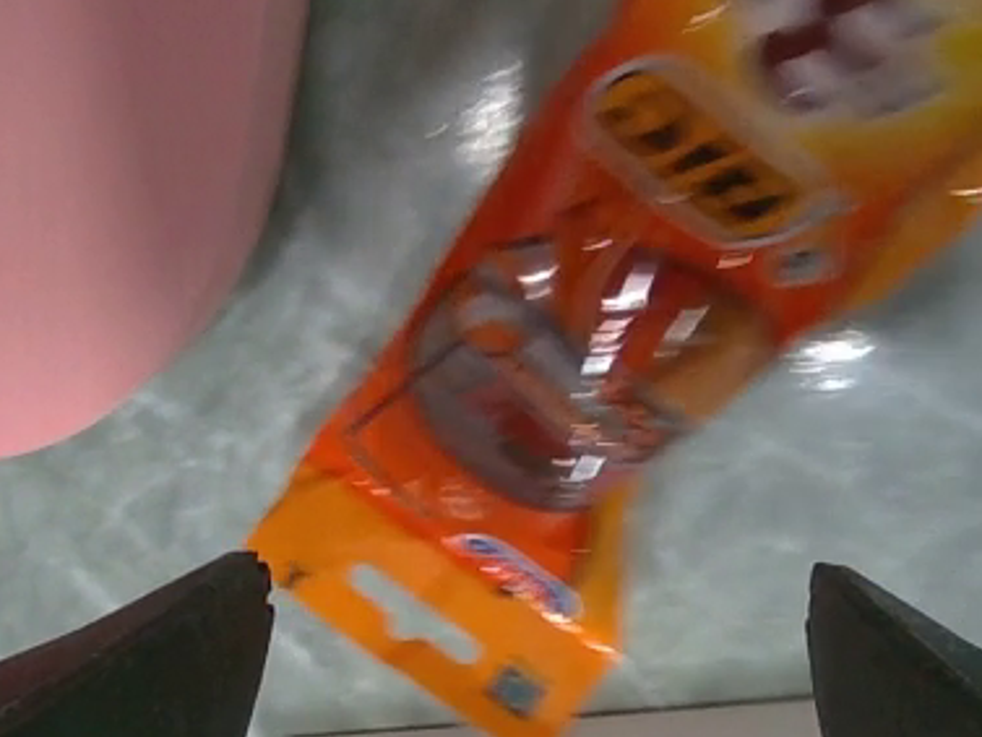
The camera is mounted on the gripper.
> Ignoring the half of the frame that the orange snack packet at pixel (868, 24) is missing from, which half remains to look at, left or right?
right
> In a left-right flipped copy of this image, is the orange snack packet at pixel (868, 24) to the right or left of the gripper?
left
